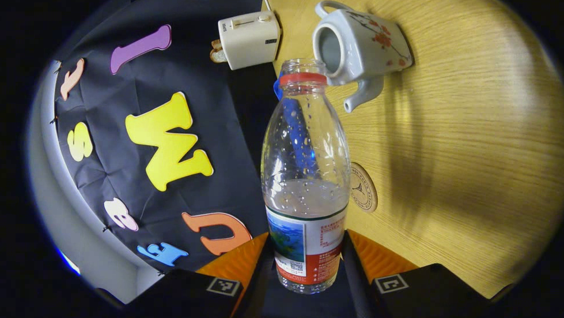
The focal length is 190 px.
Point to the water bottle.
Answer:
(305, 178)

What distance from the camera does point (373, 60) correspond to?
3.35 inches

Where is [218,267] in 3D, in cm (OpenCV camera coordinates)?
(-4.0, 7.1, 8.6)

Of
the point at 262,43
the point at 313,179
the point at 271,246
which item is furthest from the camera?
the point at 262,43

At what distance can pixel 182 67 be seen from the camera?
0.58 meters

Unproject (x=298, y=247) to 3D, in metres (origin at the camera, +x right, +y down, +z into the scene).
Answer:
(0.009, 0.065, 0.105)

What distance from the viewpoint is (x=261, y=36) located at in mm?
349

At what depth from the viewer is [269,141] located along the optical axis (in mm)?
107

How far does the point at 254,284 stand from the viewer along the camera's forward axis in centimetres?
7.3

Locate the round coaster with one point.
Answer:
[364,195]

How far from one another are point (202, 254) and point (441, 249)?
0.96 meters

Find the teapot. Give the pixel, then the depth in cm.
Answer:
[362, 48], 8.1 cm

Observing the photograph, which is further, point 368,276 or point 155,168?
point 155,168

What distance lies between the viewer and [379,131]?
0.609ft

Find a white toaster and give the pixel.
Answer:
(247, 39)

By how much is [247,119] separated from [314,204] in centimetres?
59.5

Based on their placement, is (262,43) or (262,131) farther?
(262,131)

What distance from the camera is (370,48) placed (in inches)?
3.22

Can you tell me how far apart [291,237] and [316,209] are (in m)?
0.03

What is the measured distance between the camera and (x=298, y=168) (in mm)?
98

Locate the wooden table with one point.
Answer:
(472, 137)

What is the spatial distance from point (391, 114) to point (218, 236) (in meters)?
0.82
